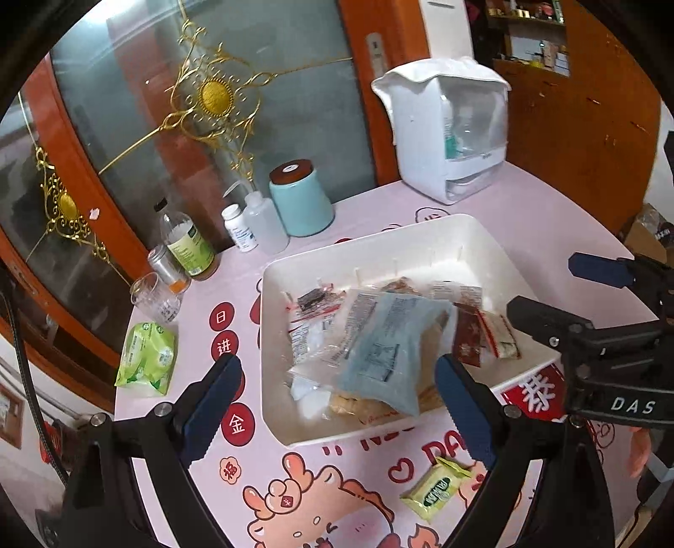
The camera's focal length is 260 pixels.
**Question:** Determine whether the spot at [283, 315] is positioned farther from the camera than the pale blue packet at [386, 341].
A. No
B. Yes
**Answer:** B

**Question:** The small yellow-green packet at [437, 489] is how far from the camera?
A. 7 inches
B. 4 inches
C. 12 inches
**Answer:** A

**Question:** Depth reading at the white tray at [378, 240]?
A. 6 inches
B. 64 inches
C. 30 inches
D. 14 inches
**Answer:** D

